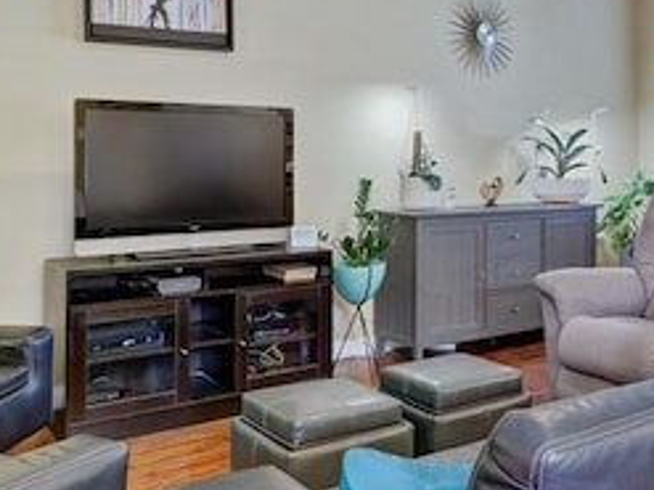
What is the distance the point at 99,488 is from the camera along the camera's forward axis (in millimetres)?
1879

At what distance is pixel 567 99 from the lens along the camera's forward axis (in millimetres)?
5465

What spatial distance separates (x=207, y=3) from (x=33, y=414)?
81.2 inches

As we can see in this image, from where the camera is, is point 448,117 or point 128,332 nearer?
point 128,332

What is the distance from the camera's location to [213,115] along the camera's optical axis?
12.9 feet

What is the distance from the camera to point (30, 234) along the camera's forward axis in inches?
150

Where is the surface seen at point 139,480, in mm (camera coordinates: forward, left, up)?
(3173, 653, -849)

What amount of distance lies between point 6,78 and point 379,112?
1.93 m

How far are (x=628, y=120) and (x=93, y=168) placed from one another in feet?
13.2

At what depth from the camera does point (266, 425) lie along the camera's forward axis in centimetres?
254

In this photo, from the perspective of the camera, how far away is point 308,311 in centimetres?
398

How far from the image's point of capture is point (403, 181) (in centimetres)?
469

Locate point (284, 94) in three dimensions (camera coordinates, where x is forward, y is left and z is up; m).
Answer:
(4.33, 0.21, 0.83)

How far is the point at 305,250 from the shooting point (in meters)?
3.97

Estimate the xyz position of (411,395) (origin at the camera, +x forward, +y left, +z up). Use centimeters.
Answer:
(273, -31, -51)

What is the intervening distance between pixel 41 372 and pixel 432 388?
4.84 feet

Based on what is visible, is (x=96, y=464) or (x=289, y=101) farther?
(x=289, y=101)

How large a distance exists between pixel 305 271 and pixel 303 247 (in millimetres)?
134

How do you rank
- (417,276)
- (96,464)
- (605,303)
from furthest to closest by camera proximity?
(417,276) → (605,303) → (96,464)

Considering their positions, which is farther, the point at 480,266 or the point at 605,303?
the point at 480,266

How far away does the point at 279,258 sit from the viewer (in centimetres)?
389

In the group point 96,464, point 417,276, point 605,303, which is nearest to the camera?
point 96,464

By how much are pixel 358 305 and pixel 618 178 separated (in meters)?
2.54
